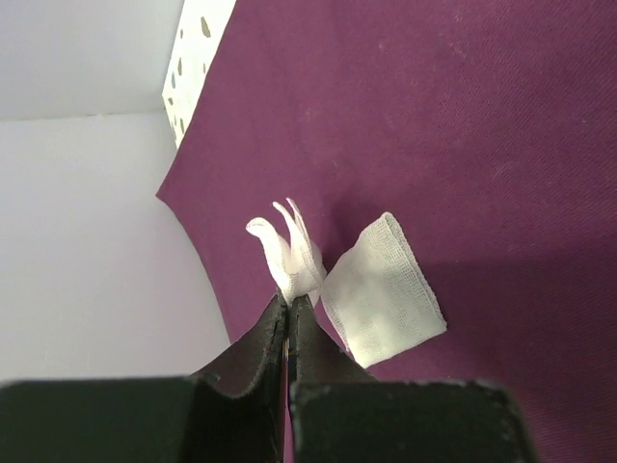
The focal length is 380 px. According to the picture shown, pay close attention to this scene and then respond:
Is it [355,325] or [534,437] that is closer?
[534,437]

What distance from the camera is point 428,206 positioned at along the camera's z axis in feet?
0.407

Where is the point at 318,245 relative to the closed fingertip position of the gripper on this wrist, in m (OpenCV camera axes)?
(0.010, -0.019, 0.043)

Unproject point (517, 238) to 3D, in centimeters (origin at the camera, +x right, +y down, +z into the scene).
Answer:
(5.5, 0.1, 10.1)

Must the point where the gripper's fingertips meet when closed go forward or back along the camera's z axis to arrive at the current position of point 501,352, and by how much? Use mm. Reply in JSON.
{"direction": "back", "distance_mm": 34}

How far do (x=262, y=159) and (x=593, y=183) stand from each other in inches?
6.67

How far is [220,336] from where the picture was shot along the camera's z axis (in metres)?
0.443

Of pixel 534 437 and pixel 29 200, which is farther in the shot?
pixel 29 200

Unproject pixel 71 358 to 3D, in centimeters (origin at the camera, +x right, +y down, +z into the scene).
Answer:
(-24.5, 12.4, 37.4)

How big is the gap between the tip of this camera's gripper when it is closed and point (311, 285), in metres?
0.013

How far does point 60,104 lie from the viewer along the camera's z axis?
1.228ft

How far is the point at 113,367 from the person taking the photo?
389 millimetres

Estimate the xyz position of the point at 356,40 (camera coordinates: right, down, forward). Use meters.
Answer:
(0.015, -0.068, 0.132)

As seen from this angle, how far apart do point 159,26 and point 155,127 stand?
0.539ft

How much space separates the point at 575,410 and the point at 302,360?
0.076 m

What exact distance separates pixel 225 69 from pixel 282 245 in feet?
0.446

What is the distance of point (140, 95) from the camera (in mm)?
402

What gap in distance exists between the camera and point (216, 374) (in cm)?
7.2

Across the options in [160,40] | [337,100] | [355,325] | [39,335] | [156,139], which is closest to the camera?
[337,100]

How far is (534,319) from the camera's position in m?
0.102

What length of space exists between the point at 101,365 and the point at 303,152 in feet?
1.128

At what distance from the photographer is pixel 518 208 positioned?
3.87 inches

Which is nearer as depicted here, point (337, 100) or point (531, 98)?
point (531, 98)

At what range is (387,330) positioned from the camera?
0.158 metres

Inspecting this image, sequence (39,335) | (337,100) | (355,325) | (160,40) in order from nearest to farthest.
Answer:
(337,100)
(355,325)
(160,40)
(39,335)

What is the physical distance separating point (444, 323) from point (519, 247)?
42 mm

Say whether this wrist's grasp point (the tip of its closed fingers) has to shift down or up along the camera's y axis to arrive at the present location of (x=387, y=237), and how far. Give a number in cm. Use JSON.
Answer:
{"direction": "up", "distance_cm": 2.3}
